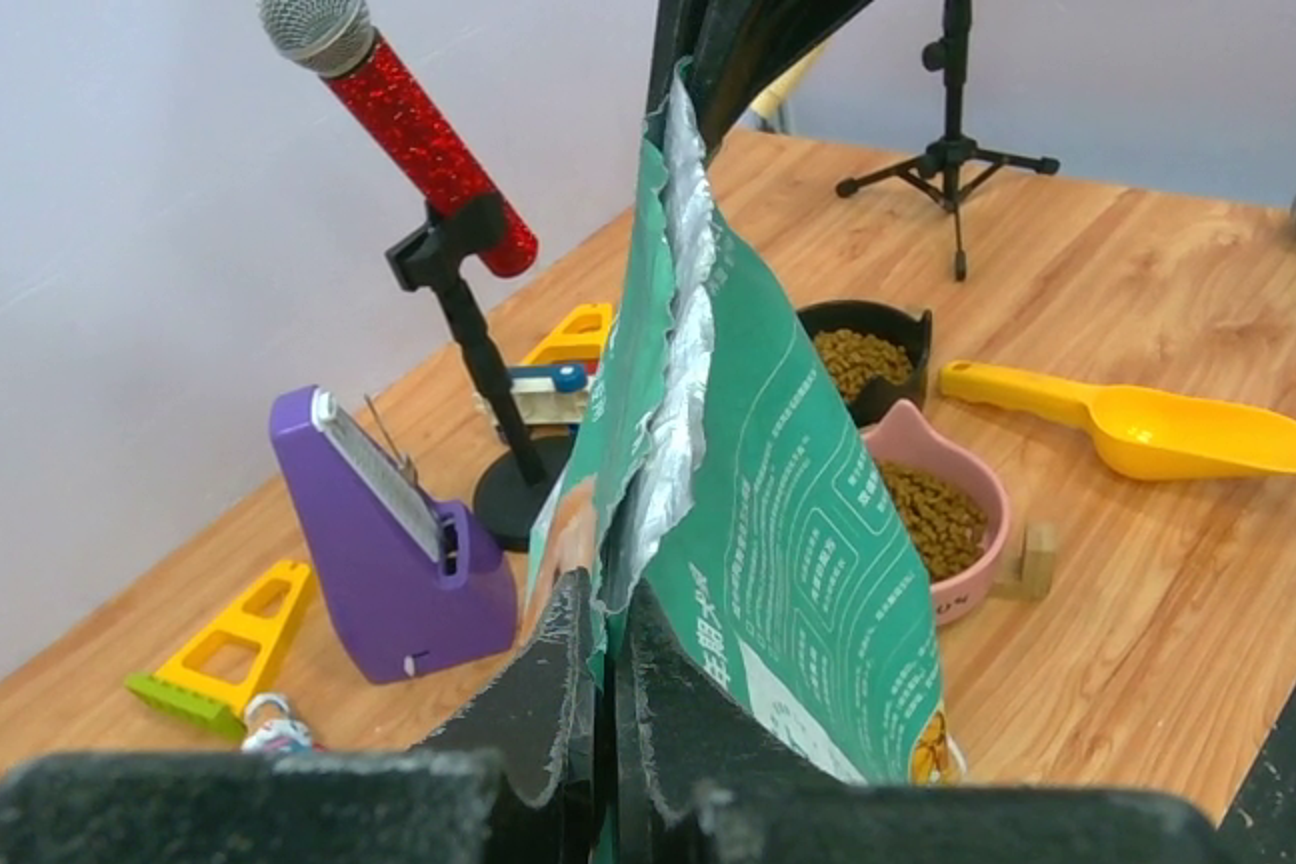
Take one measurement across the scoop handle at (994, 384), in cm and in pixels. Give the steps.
Real size ~ 10.1 cm
Endpoints: (941, 372), (1087, 407)
Apparent size = sqrt((1087 - 941)**2 + (407 - 372)**2) = 150 px
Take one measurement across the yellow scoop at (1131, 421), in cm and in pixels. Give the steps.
Real size ~ 5.7 cm
Endpoints: (1123, 475), (1138, 386)
Apparent size = sqrt((1138 - 1123)**2 + (475 - 386)**2) = 90 px
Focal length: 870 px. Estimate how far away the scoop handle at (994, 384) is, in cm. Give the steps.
Distance from the camera = focal length * real size / apparent size = 870 * 10.1 / 150 = 58.6 cm
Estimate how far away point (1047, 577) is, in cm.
48.4
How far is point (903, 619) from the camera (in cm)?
28.5
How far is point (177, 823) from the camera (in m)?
0.032
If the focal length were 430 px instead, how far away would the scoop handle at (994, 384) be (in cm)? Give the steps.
Distance from the camera = focal length * real size / apparent size = 430 * 10.1 / 150 = 29.0 cm
